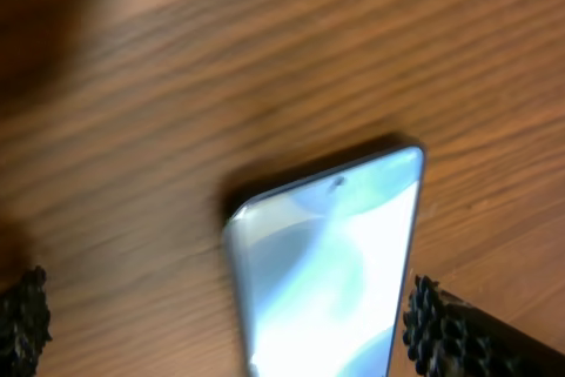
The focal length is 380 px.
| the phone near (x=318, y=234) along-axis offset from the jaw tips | 3.8 cm |
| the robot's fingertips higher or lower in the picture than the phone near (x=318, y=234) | lower |
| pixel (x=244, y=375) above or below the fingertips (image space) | below |
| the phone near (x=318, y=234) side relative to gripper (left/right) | right |
